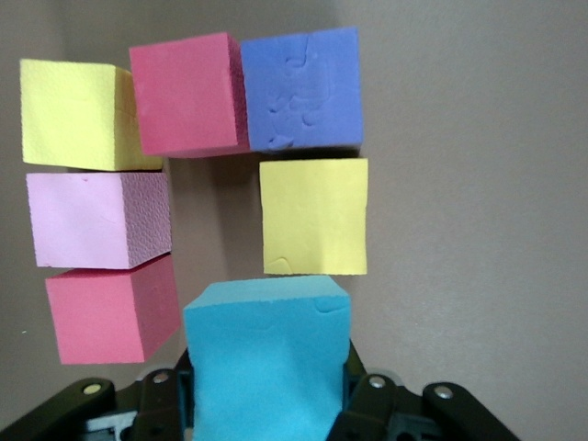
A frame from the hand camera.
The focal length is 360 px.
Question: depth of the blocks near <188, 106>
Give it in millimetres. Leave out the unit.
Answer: 193

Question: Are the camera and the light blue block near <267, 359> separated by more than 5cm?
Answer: yes

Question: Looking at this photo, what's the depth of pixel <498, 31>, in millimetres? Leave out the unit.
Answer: 218

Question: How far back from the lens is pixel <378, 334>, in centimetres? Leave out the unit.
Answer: 25.8

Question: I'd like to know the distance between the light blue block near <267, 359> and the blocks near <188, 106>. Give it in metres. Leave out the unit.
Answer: 0.141

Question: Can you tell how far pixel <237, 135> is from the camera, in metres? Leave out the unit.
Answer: 0.195

